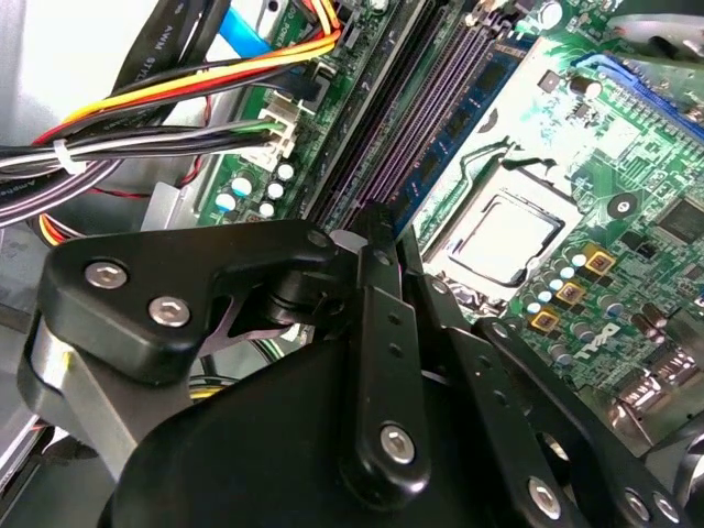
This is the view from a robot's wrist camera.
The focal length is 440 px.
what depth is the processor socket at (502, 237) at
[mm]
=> Maybe 183 mm.
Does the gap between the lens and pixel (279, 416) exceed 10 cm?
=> no
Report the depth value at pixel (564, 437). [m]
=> 0.096 m, roughly.
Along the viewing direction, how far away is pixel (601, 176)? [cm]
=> I'd estimate 17.6 cm.
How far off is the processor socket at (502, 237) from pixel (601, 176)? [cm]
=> They're about 4.6 cm apart.
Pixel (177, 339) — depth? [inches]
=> Somewhere near 2.7 in.
